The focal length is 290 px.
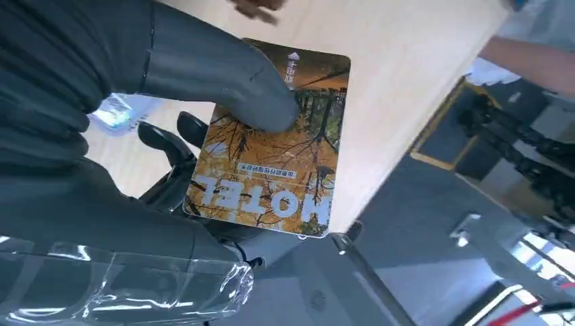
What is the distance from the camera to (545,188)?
1.620m

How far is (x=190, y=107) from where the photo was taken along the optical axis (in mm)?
278

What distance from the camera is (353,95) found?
1.203ft

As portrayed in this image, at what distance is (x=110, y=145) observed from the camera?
26.6 centimetres

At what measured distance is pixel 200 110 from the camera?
28.4cm

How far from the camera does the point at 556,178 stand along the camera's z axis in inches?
62.69

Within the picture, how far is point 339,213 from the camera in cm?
50.3

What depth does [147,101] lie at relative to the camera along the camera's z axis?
0.231 m

